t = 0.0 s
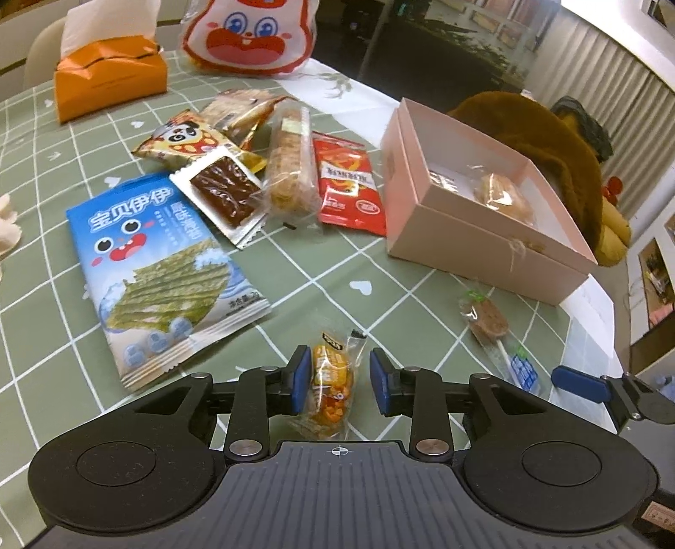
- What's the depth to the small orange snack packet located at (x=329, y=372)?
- around 13.1 cm
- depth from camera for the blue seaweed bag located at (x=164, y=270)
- around 16.0 cm
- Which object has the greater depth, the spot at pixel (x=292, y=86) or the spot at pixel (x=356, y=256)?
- the spot at pixel (x=292, y=86)
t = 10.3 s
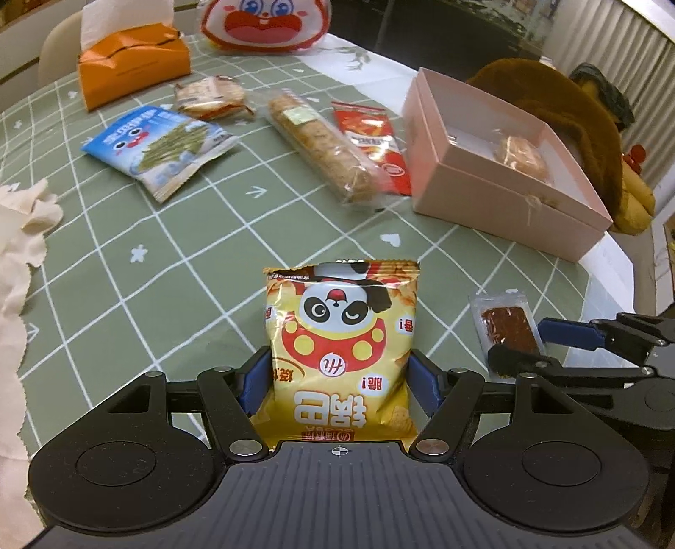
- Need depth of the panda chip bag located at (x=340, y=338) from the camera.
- around 13.7 cm
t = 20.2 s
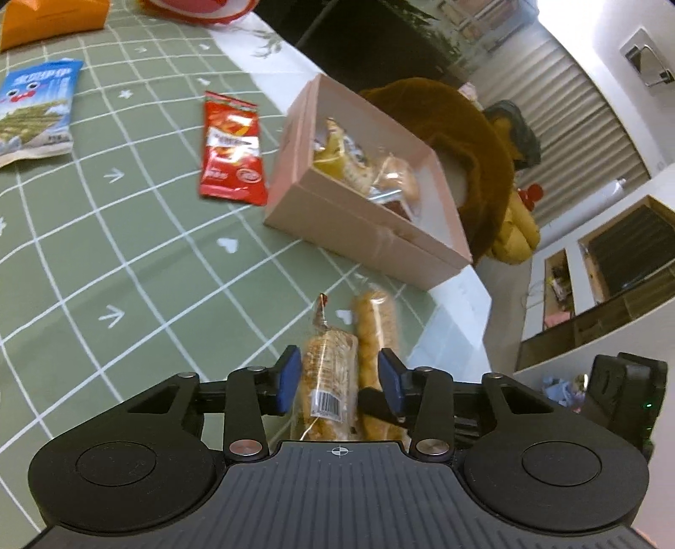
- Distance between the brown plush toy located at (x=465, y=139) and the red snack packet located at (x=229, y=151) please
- around 63.9 cm
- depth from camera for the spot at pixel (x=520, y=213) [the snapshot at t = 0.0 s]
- around 30.6 cm
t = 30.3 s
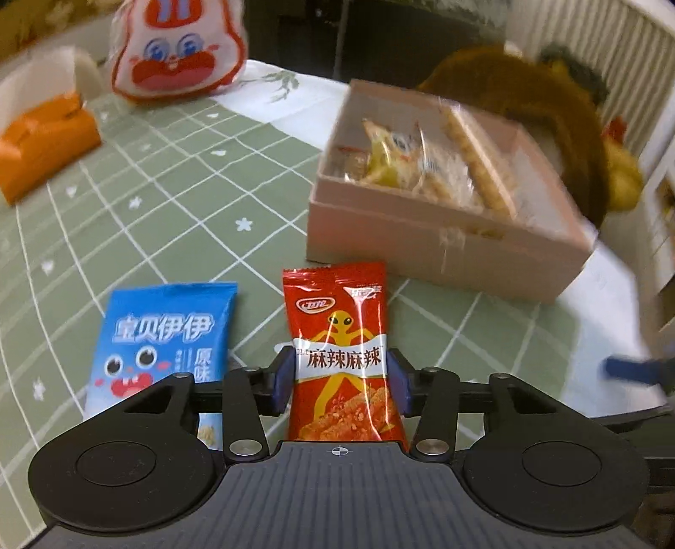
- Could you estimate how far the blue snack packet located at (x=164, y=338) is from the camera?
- around 15.7 cm
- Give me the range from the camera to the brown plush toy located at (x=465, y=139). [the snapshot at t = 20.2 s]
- around 69.1 cm
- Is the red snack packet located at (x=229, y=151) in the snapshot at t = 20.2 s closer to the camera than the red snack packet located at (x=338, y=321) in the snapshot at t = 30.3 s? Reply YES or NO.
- NO
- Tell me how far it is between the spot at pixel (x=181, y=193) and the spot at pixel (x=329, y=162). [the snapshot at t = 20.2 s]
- around 12.6 cm
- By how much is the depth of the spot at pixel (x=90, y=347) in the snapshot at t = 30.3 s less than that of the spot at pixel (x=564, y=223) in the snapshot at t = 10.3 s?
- 7.8 cm
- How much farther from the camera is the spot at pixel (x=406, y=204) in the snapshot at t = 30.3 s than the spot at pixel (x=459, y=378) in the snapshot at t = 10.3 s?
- 7.8 cm
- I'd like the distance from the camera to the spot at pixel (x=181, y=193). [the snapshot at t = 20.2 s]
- around 21.9 cm
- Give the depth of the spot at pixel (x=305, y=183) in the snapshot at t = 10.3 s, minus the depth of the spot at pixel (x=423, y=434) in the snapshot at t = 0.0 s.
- 18.4 cm
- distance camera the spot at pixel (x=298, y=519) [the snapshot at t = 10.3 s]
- around 4.1 cm
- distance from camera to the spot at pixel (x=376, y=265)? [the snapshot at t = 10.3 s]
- around 15.6 cm
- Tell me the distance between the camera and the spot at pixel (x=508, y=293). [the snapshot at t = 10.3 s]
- around 22.6 cm
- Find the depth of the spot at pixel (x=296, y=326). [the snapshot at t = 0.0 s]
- around 18.2 cm
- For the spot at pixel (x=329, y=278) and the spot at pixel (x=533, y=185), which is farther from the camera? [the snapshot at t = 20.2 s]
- the spot at pixel (x=533, y=185)
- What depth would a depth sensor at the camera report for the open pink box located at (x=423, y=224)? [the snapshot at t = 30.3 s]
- around 18.0 cm
